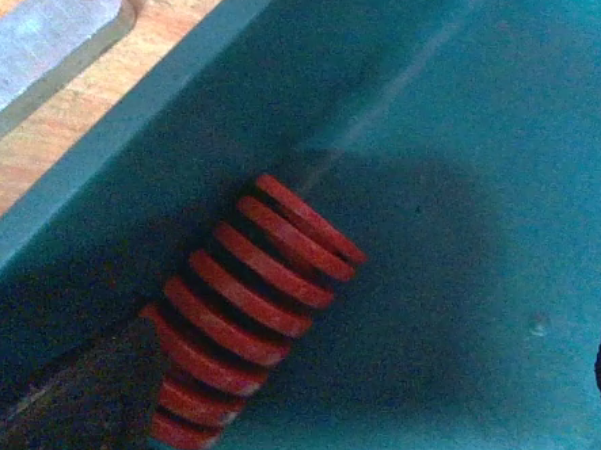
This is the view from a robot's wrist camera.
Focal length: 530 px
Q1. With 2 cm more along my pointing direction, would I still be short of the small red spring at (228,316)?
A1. No.

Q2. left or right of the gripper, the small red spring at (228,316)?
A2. The small red spring at (228,316)? left.

